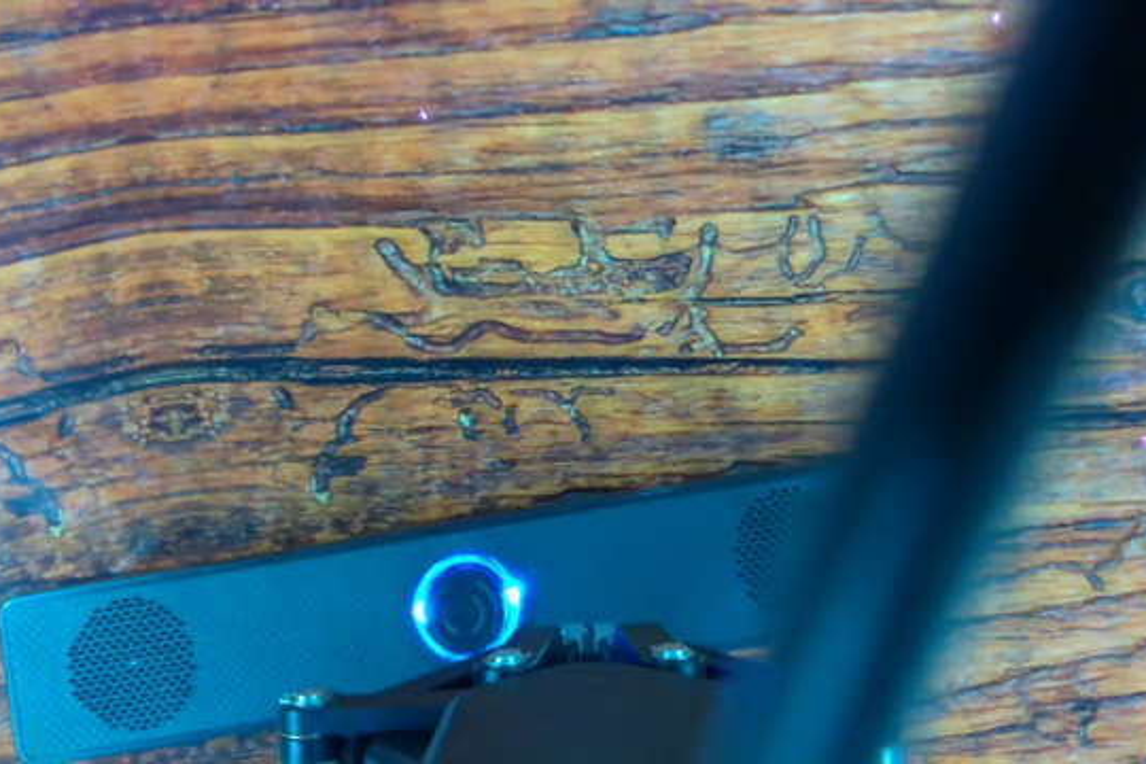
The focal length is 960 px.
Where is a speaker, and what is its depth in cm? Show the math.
Location: (155, 658)
Edges: (8, 686), (788, 552)
Size in the image = √((788 − 8)² + (686 − 552)²) = 791 px
Real size ≈ 27.0 cm
Depth = focal length × real size / size in the image = 960 × 27.0 / 791 = 32.8 cm
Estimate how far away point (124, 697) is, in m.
0.327
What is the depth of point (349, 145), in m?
0.378
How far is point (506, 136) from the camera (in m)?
0.378
